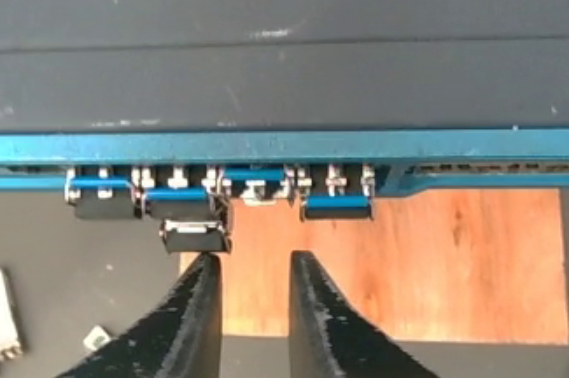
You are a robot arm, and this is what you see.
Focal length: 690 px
Prompt: In 3D, how far are the fingertips from the small dark plug @ (191,237)? Give it in m. Answer in JSON.
Response: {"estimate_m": 0.018}

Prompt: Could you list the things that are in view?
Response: In view are two dark gripper fingers, a dark grey object with blue trim, several small black and blue parts with metal fittings, a wooden surface, and small pale items at the lower left.

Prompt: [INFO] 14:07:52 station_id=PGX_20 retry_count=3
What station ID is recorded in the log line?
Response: PGX_20

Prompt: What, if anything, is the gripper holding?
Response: Nothing.

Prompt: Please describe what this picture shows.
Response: A dark gripper is positioned near a row of small black and blue parts with metal fittings along the edge of a dark grey object with blue trim, above a wooden surface.

